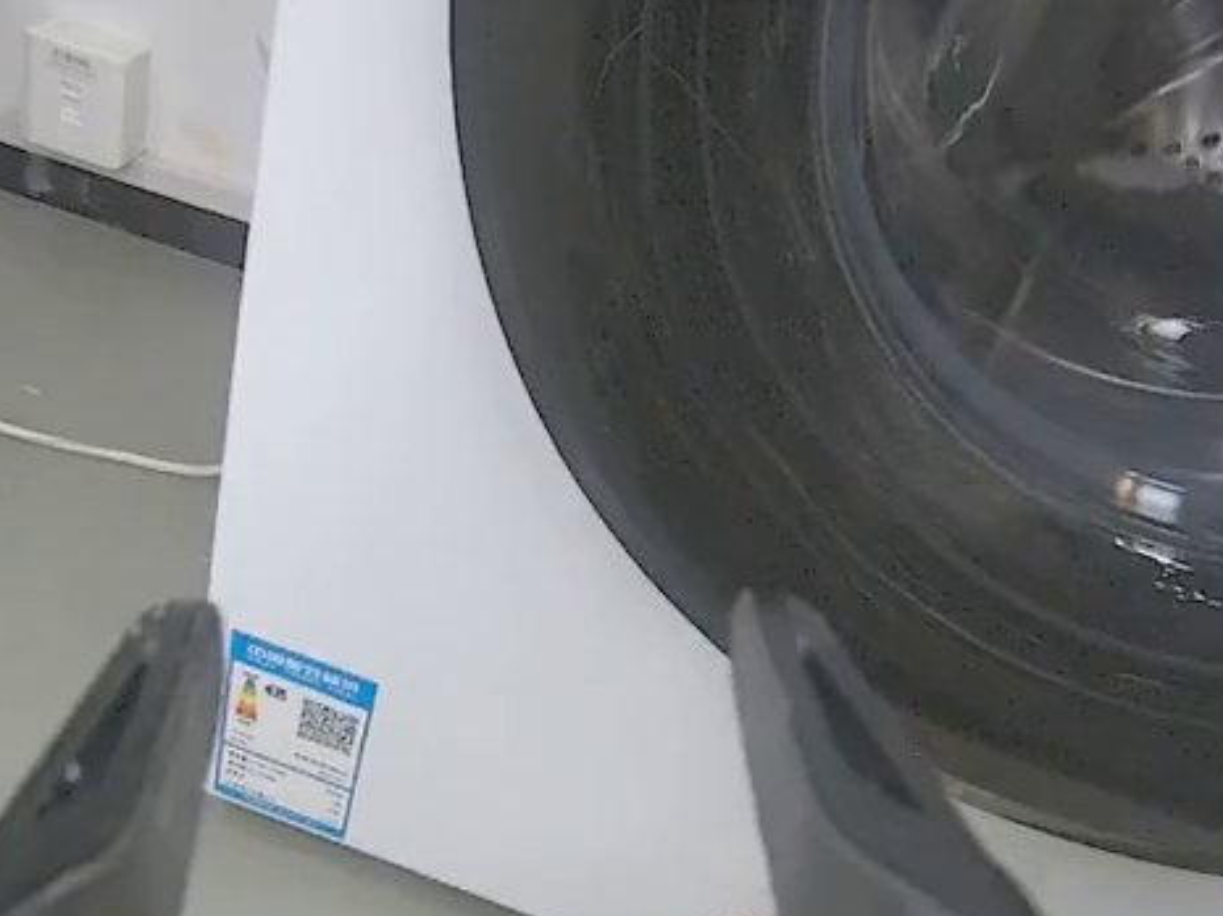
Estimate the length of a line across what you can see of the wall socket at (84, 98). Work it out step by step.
Physical size ~ 11.3 cm
Opposite edges: (83, 163), (87, 24)
Apparent size = sqrt((87 - 83)**2 + (163 - 24)**2) = 139 px
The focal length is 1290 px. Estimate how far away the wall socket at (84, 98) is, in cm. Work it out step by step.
Distance = focal length * physical size / apparent size = 1290 * 11.3 / 139 = 104.9 cm
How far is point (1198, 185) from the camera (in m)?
0.383
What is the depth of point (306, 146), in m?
0.420
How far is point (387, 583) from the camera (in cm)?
52.0
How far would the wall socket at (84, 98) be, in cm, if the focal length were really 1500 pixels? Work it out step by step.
Distance = focal length * physical size / apparent size = 1500 * 11.3 / 139 = 121.9 cm
